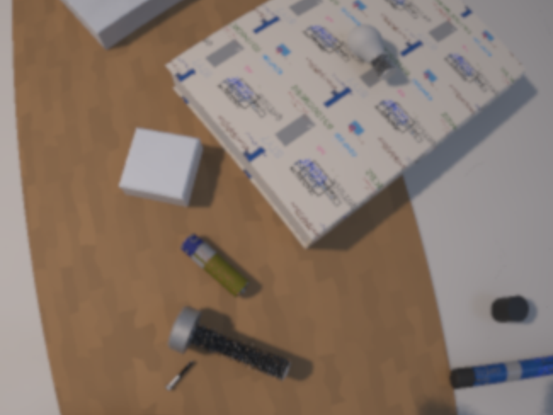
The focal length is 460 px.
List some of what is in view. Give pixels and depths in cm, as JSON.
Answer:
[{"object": "cap", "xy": [509, 310], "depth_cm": 29.1}, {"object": "marker", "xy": [518, 369], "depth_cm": 29.1}, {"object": "block", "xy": [162, 167], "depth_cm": 30.3}, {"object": "bolt", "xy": [218, 344], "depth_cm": 27.6}, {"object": "book", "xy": [336, 96], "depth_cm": 31.0}, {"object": "battery", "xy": [215, 264], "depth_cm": 29.7}]

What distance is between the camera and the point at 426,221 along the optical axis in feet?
1.080

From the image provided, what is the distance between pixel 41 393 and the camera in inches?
11.06

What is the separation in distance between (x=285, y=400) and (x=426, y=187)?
0.603 ft

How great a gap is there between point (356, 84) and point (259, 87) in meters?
0.067

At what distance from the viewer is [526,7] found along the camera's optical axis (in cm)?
39.3

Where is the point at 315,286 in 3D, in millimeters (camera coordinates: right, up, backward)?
(27, -53, -311)

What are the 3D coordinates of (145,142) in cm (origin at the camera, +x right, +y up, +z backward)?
(-8.8, 4.6, -30.7)

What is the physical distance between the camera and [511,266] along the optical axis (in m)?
0.326

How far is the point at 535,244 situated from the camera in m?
0.332

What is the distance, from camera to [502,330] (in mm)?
313

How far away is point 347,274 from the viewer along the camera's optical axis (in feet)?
1.032

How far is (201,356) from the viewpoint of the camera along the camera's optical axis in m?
0.295
